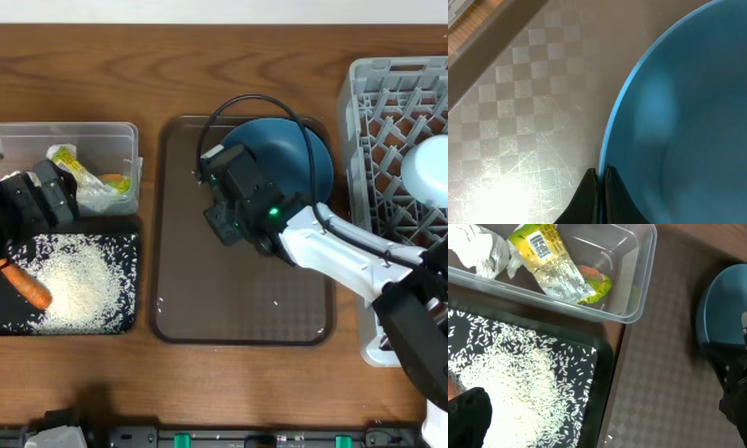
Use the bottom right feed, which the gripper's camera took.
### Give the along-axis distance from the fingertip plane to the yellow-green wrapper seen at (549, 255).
About 241 mm

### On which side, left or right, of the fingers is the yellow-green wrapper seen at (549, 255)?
Left

